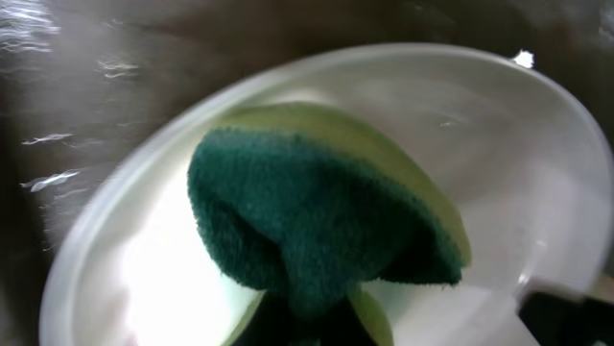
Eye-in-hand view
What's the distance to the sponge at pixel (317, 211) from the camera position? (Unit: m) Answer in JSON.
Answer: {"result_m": 0.083}
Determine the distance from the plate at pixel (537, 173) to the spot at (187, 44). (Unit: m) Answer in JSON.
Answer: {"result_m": 0.136}
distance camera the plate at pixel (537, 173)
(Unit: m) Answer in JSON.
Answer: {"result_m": 0.125}
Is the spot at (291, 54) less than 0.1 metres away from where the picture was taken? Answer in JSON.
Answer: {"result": true}
